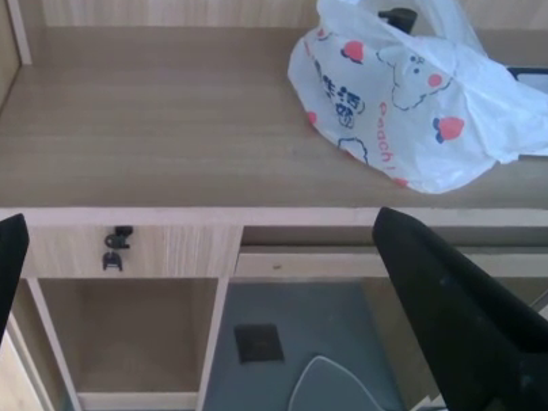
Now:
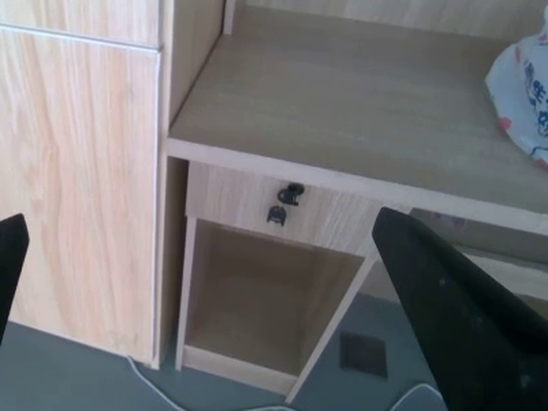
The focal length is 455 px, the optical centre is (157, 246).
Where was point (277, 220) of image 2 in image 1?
[113, 265]
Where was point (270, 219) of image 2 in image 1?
[106, 266]
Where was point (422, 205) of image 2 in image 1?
[251, 222]
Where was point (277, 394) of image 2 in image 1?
[185, 410]
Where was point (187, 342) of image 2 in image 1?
[79, 390]
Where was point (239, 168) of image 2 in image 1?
[54, 224]
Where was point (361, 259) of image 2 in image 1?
[215, 279]
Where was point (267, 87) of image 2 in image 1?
[76, 120]
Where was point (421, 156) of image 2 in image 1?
[240, 169]
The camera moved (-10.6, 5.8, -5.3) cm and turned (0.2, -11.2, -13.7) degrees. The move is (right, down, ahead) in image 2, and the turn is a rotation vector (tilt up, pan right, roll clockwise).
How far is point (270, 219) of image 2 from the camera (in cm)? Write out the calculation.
Match in image 1: (106, 266)
Lens distortion: small
Without the rotation = (106, 266) rotated by (-0.2, 11.2, 13.7) degrees = (191, 265)
Parallax in x = 191 − 270 = -79 px
Pixels from centre = 191 − 157 = 34 px
Depth = (focal length × move right − pixels from centre × move ahead) / parallax = (455 × (-10.6) − 34 × (-5.3)) / (-79) = (-4823 − (-180.2)) / (-79) = -4642.8 / (-79) = 58.8 cm
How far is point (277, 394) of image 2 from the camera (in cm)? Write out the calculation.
Match in image 1: (185, 410)
Lens distortion: small
Without the rotation = (185, 410) rotated by (-0.2, 11.2, 13.7) degrees = (234, 428)
Parallax in x = 234 − 277 = -43 px
Pixels from centre = 234 − 157 = 77 px
Depth = (focal length × move right − pixels from centre × move ahead) / parallax = (455 × (-10.6) − 77 × (-5.3)) / (-43) = (-4823 − (-408.1)) / (-43) = -4414.9 / (-43) = 102.7 cm
